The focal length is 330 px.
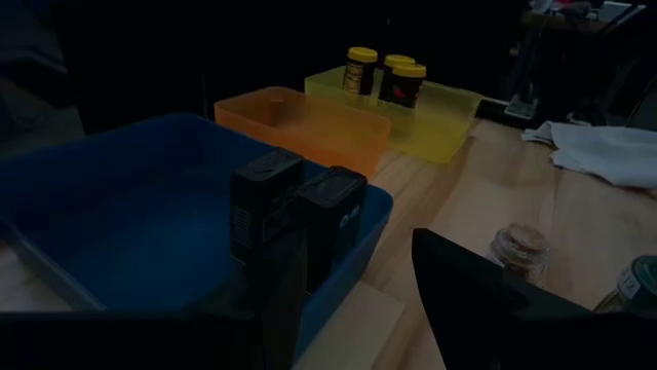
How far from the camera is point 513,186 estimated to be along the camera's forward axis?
45.1cm

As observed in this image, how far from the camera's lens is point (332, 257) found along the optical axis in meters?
0.235

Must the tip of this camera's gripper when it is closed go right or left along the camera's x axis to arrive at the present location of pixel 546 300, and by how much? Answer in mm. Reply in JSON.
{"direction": "right", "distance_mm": 30}

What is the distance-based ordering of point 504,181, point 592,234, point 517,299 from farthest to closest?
point 504,181
point 592,234
point 517,299

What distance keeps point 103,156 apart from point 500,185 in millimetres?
463

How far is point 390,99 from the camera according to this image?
51.7 centimetres

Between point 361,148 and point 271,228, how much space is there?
190mm

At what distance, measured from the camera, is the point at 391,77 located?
50.6 centimetres

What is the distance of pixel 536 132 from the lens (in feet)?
2.011

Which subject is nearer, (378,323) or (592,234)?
(378,323)

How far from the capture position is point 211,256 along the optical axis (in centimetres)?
28.1

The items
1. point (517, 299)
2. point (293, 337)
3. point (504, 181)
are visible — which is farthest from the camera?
point (504, 181)

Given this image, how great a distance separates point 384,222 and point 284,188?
7.9 cm

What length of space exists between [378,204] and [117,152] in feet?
0.808

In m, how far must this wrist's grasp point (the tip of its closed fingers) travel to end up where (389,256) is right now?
0.211

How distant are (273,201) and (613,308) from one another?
0.219 m

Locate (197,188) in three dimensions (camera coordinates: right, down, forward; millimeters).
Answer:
(-144, 1, 357)

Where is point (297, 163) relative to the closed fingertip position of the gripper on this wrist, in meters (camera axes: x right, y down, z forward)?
(-0.037, -0.038, 0.152)

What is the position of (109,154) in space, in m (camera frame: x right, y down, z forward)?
(-0.204, -0.031, 0.303)

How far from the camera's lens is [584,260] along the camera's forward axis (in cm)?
33.4

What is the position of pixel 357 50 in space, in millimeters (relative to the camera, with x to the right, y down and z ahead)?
(46, -235, 568)

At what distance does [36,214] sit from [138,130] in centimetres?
10.8

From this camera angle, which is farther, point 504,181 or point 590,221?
point 504,181

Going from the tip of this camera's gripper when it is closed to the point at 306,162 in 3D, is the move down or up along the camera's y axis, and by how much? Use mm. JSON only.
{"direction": "up", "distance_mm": 41}

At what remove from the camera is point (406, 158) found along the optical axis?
48.6cm

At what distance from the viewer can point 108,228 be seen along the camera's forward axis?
11.54 inches
